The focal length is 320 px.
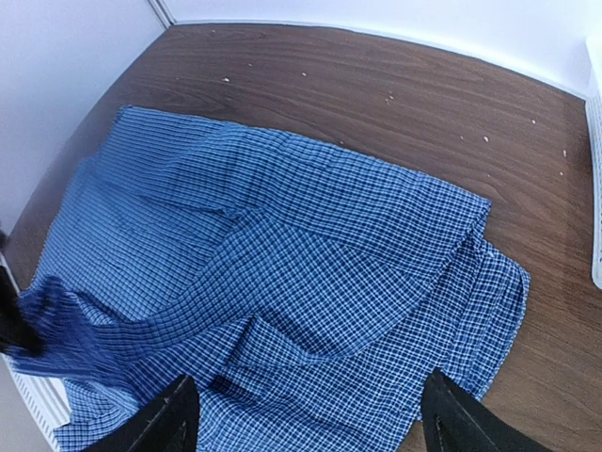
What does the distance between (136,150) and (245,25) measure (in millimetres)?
344

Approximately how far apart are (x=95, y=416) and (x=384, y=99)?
22.13 inches

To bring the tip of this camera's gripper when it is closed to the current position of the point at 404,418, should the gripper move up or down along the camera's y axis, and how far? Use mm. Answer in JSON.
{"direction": "down", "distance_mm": 111}

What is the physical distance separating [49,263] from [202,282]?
1.128 feet

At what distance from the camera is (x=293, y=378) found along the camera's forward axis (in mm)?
277

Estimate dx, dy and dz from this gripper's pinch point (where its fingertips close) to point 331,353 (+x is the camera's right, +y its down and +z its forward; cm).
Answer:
(2.2, 6.5, 18.6)

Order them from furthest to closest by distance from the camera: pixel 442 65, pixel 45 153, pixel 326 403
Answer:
1. pixel 45 153
2. pixel 442 65
3. pixel 326 403

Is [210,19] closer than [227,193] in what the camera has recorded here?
No

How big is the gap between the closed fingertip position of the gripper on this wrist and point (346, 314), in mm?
202

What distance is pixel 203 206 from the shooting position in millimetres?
378

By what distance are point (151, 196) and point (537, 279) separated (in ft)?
1.57

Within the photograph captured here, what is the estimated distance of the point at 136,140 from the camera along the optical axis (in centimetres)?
47.2

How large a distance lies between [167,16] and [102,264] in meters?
0.69

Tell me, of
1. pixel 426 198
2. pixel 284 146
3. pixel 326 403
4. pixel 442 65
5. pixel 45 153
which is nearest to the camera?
pixel 326 403

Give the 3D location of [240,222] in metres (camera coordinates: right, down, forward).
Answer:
(-0.070, -0.002, 0.339)

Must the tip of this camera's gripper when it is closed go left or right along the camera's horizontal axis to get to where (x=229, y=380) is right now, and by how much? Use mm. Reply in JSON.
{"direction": "left", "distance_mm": 78}

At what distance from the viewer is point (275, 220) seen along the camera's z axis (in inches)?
13.37

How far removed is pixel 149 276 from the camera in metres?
0.36

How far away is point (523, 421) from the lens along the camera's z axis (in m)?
0.21

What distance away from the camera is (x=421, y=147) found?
0.35 m

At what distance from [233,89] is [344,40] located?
20.1 centimetres

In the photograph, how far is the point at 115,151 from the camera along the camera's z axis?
478 millimetres

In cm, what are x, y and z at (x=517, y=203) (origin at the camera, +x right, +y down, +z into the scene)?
(23.3, -2.2, 29.7)

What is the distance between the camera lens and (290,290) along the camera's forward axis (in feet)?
1.01

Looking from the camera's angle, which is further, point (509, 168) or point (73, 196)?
point (73, 196)

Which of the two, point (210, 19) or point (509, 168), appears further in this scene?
point (210, 19)

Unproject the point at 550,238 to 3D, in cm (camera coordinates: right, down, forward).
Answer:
(26.2, 1.6, 27.2)
